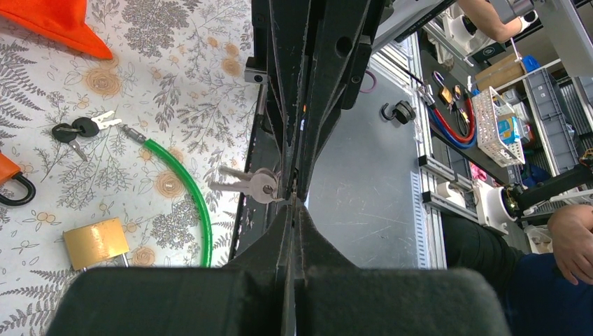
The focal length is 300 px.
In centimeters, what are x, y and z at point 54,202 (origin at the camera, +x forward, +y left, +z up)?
(34.8, 28.4, -3.7)

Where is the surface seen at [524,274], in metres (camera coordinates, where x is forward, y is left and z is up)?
(0.868, -0.660, -0.302)

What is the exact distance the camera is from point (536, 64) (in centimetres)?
368.4

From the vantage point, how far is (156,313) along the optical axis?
0.030 m

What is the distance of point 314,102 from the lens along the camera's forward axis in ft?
0.498

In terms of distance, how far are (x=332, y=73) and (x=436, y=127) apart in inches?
39.19

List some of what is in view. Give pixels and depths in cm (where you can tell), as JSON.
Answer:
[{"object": "padlock", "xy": [96, 243], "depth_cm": 34.4}, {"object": "cable", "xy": [190, 182]}, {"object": "orange lock", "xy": [10, 174], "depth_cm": 32.0}]

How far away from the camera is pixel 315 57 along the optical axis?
14.9 centimetres

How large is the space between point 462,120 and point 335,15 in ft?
4.017

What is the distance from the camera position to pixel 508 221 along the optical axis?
919 mm

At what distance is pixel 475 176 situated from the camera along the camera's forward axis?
3.671 feet

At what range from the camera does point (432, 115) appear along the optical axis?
102.8 cm

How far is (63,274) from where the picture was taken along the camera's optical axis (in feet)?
1.091

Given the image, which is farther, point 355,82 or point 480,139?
point 480,139

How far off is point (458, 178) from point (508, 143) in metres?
0.508

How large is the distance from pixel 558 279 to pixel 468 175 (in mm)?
404

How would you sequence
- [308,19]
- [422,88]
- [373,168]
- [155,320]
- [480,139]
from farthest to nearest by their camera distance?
[480,139] → [422,88] → [373,168] → [308,19] → [155,320]

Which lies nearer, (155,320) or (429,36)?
(155,320)
